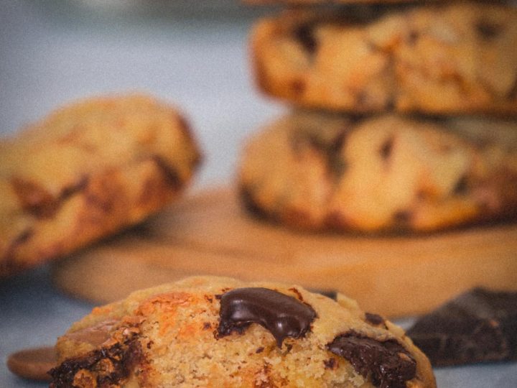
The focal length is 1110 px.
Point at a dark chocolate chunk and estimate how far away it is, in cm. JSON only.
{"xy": [264, 313], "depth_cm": 21.0}
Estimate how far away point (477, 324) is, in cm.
25.4
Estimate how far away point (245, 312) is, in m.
0.211
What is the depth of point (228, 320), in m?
0.213
